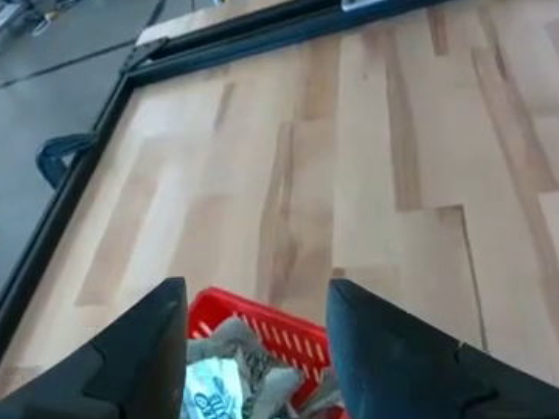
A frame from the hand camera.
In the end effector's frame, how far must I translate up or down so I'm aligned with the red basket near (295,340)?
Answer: The gripper should go 101 millimetres down.
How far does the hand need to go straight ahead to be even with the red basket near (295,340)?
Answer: Looks like 133 millimetres.
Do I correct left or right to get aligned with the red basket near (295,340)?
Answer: right
